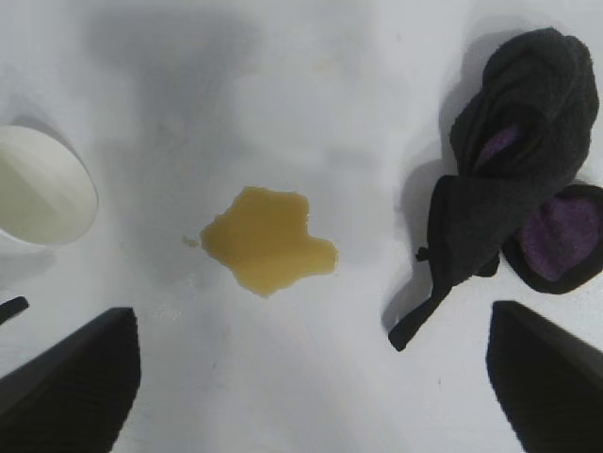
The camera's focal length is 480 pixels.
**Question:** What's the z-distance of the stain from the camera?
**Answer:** 270 millimetres, roughly.

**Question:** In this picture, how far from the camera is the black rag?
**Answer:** Its depth is about 196 millimetres.

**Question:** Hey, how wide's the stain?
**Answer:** Maybe 59 millimetres.

